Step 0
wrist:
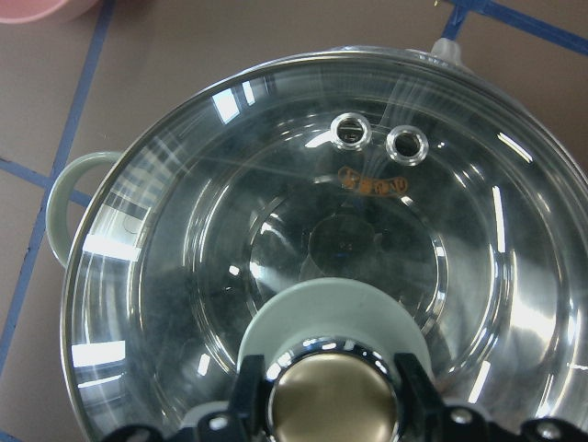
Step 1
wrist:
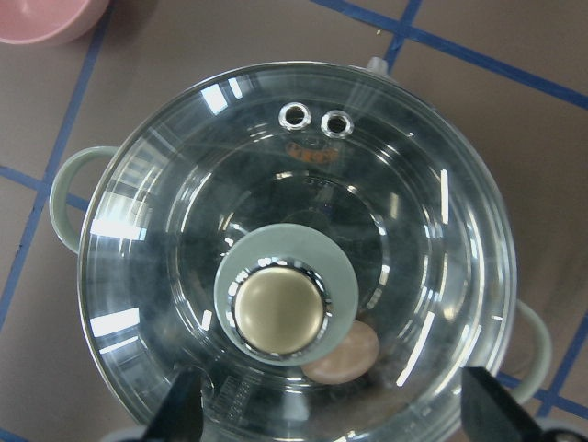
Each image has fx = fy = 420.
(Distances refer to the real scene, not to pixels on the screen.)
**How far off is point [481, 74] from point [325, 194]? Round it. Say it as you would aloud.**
Seventeen centimetres

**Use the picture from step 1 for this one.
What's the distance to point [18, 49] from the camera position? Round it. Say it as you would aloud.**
Thirty-eight centimetres

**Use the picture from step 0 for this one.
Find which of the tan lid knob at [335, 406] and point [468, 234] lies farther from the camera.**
Point [468, 234]

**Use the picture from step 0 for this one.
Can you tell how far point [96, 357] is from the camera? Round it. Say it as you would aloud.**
Twenty centimetres

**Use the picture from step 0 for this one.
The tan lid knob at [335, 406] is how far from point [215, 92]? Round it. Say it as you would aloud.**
Fourteen centimetres

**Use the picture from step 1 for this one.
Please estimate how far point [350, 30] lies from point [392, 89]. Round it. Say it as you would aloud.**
Fifteen centimetres

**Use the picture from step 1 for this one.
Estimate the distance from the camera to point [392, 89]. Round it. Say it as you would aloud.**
Twenty-three centimetres

